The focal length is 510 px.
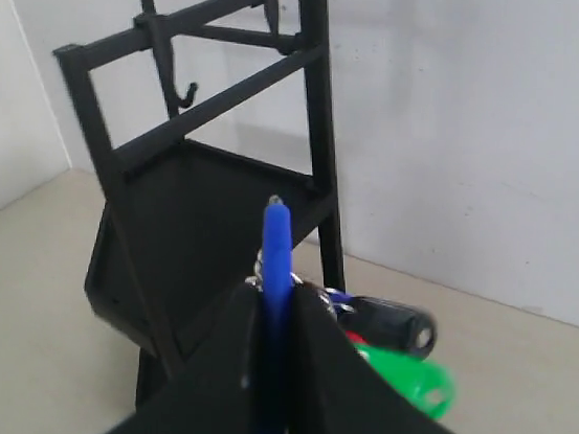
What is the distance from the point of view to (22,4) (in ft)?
2.62

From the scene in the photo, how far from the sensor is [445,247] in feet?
1.95

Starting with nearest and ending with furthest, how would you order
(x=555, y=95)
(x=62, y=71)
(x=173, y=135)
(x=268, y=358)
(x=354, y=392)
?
(x=354, y=392) → (x=268, y=358) → (x=62, y=71) → (x=173, y=135) → (x=555, y=95)

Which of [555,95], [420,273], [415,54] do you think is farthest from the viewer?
[420,273]

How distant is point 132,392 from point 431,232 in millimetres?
376

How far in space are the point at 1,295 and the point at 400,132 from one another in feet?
1.98

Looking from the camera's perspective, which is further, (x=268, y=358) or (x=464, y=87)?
(x=464, y=87)

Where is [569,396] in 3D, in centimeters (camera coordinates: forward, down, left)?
(50.4, 16.7, -26.0)

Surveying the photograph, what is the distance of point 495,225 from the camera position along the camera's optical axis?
54.0 centimetres

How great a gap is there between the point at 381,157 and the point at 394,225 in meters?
0.10

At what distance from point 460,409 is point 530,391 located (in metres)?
0.07

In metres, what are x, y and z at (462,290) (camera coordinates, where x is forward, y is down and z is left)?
(0.623, 0.085, -0.203)

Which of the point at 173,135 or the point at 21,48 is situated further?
the point at 21,48

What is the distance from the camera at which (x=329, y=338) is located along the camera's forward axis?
9.2 cm

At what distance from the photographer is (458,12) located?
43.1 cm

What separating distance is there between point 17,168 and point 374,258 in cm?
66.9

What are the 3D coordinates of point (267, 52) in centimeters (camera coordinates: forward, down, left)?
(56.9, -18.5, 2.5)

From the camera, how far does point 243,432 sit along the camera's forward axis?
0.06 metres

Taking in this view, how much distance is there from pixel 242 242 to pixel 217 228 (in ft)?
0.11

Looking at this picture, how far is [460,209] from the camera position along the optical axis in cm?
55.2

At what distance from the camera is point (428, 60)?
47.1 centimetres

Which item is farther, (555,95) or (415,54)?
(415,54)

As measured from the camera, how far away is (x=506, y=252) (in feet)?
1.81
